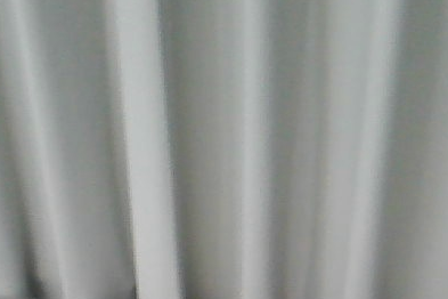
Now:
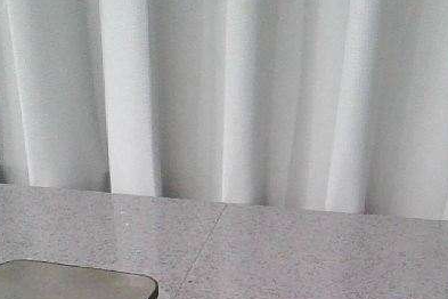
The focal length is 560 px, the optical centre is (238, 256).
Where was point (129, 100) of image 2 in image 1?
[157, 237]
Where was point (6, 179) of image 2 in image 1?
[42, 294]
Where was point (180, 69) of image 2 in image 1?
[205, 209]
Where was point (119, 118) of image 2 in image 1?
[147, 249]
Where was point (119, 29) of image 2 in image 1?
[149, 178]
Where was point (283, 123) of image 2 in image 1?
[300, 257]
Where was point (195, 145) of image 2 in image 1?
[218, 270]
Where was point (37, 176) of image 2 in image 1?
[71, 294]
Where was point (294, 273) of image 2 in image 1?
out of view
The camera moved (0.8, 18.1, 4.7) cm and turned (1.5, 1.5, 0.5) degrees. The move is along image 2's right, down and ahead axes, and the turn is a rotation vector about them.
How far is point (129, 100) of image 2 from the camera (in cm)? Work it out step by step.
In image 1: (157, 237)
Lens distortion: small
With the camera's turn undone = (157, 237) rotated by (-1.5, -1.5, -0.5) degrees = (142, 252)
Disparity in y = 252 − 100 = 152 px
Pixels from centre = 252 − 256 = -4 px
Depth = (focal length × move down − pixels from centre × move ahead) ÷ disparity = (560 × 18.1 − (-4) × 4.7) ÷ 152 = (10136 − (-18.8)) ÷ 152 = 10154.8 ÷ 152 = 66.8 cm
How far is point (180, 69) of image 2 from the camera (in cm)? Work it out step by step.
In image 1: (205, 209)
Lens distortion: small
With the camera's turn undone = (205, 209) rotated by (-1.5, -1.5, -0.5) degrees = (190, 224)
Disparity in y = 224 − 69 = 155 px
Pixels from centre = 224 − 256 = -32 px
Depth = (focal length × move down − pixels from centre × move ahead) ÷ disparity = (560 × 18.1 − (-32) × 4.7) ÷ 155 = (10136 − (-150.4)) ÷ 155 = 10286.4 ÷ 155 = 66.4 cm
